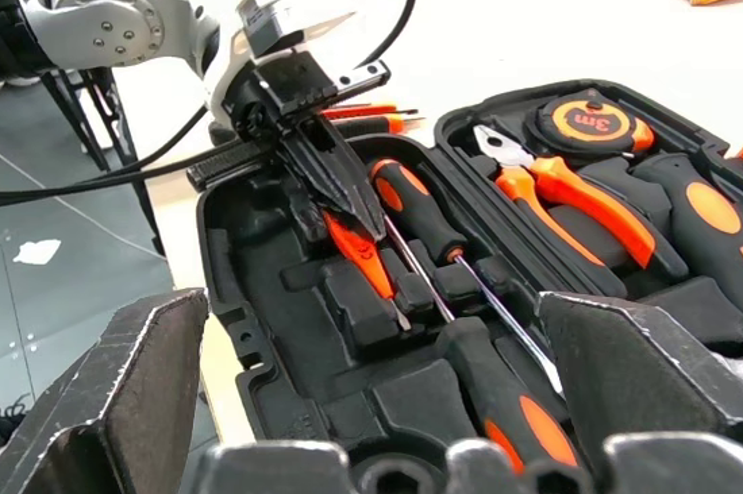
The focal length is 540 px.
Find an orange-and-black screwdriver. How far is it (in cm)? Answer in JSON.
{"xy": [720, 244], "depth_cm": 24.5}
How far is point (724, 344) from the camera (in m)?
0.218
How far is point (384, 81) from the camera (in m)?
0.293
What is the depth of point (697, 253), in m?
0.249
